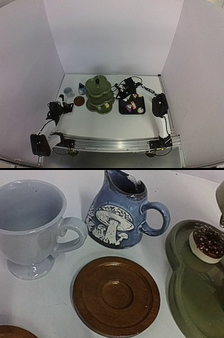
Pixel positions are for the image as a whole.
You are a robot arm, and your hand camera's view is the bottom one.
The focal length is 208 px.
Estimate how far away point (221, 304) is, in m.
0.286
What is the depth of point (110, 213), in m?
0.270
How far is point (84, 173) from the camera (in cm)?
41.2
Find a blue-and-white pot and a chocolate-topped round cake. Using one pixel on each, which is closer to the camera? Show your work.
Blue-and-white pot: at (120, 209), depth ~ 26.4 cm
Chocolate-topped round cake: at (208, 244), depth ~ 31.1 cm
Depths: 26.4 < 31.1
Closer: blue-and-white pot
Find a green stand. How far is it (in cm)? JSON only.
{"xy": [196, 310], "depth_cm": 26.9}
